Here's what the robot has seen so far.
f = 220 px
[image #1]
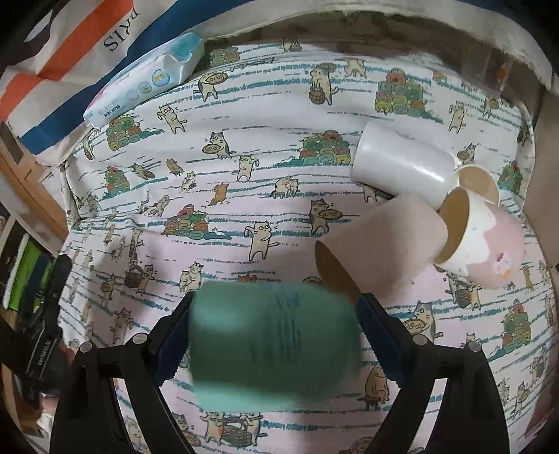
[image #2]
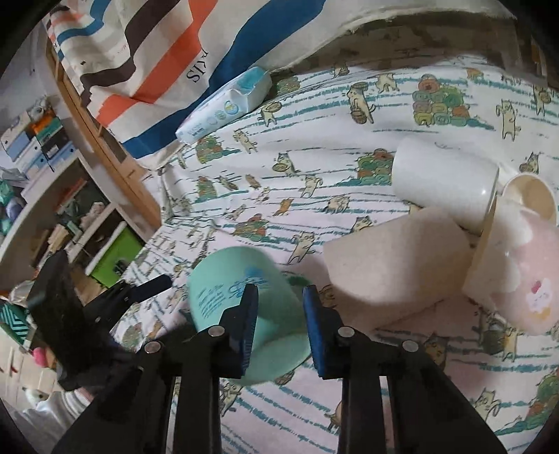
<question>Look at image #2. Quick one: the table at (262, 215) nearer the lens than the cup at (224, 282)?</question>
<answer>No</answer>
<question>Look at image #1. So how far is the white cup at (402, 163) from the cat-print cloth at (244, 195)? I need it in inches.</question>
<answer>7.7</answer>
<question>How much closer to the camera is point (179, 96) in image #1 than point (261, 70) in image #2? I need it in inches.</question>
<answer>3.8</answer>
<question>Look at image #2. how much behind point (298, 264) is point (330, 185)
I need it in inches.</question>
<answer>3.4</answer>
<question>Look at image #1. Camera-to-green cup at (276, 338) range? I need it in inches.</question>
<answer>3.4</answer>
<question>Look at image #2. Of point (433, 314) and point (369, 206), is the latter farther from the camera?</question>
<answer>Yes</answer>
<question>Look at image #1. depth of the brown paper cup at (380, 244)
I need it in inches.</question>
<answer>5.5</answer>
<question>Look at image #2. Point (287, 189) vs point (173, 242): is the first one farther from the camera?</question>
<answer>No</answer>
